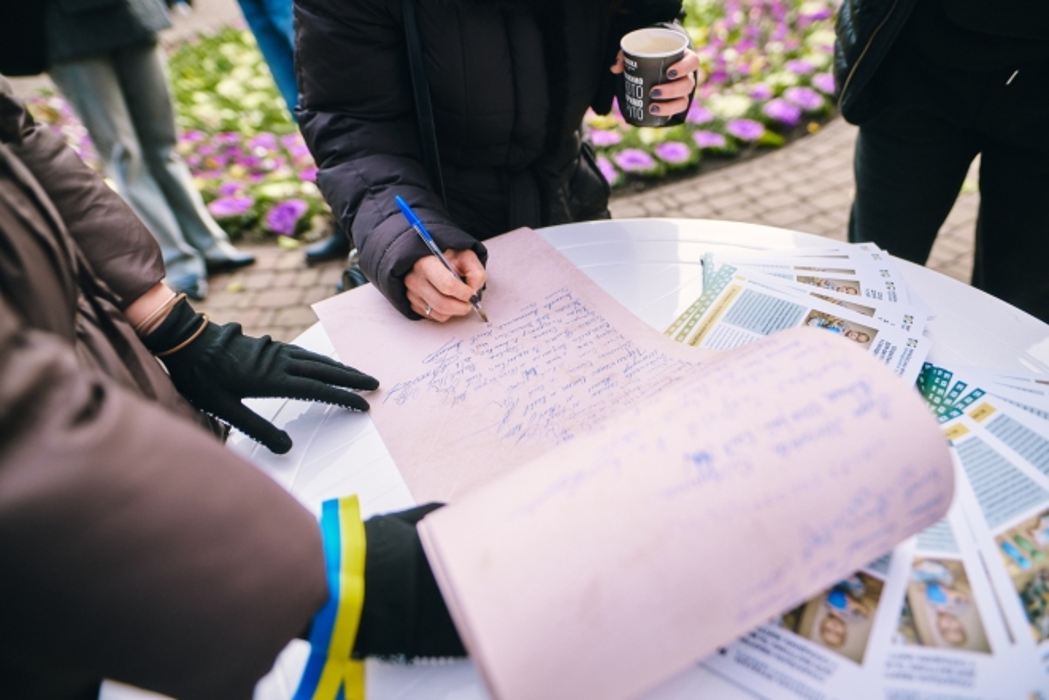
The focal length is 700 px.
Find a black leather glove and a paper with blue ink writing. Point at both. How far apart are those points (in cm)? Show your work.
Black leather glove: pixel (248, 373), depth ≈ 54.8 cm
Paper with blue ink writing: pixel (502, 367), depth ≈ 56.5 cm
Offset across the image ≈ 19.8 cm
Depth offset = 56.5 - 54.8 = 1.7 cm
Distance = sqrt(offset across the image^2 + depth offset^2) = sqrt(19.8^2 + 1.7^2) = 19.9 cm
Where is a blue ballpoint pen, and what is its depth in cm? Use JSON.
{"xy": [435, 250], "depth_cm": 59.9}
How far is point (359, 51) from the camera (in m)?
0.644
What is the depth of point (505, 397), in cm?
54.1
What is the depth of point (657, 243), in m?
0.694
